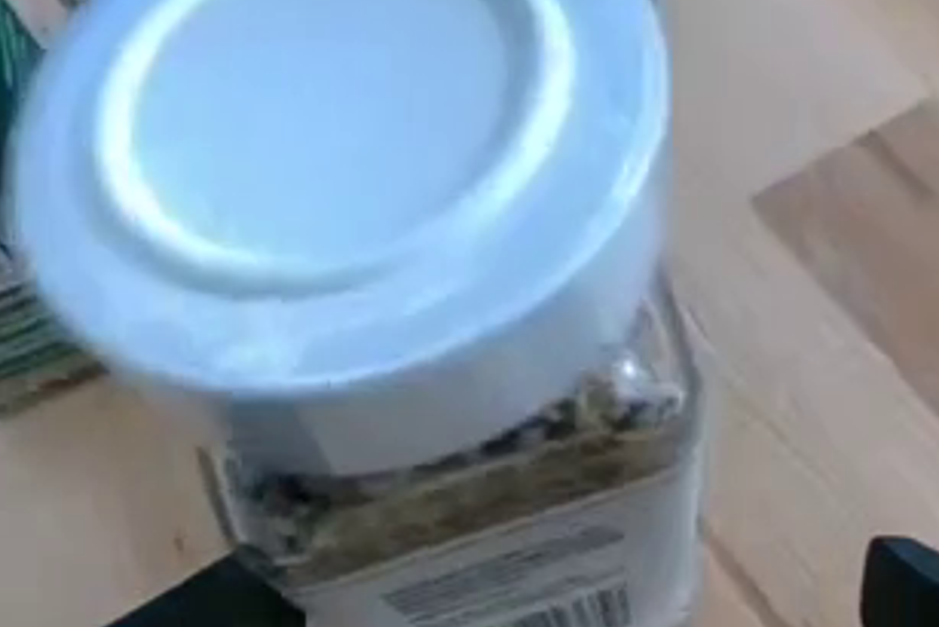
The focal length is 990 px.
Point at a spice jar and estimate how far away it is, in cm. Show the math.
Position in the image: (337, 172)
Edge pixels: (62, 320), (655, 258)
Size in pixels = sqrt((655 - 62)**2 + (320 - 258)**2) = 596 px
Physical size ~ 3.8 cm
Distance from the camera = focal length * physical size / size in pixels = 990 * 3.8 / 596 = 6.3 cm
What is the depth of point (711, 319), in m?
0.176
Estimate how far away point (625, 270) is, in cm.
6.3
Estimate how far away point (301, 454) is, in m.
0.066
